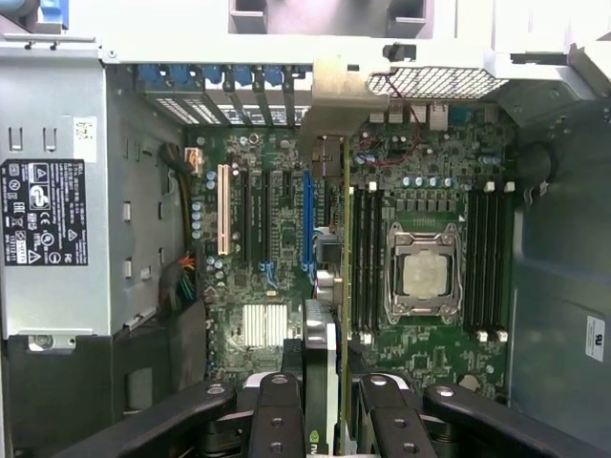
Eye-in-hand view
Operator: I'm trying to tell which is farther from the camera, the gpu @ (322,329) or point (363,39).
Robot: point (363,39)
Operator: What's the depth to point (231,28)?
Robot: 37.5 cm
Operator: Say the depth of point (249,13).
Robot: 33.8 cm
Operator: Estimate how far from the lens point (217,409) is.
Robot: 9.1 cm
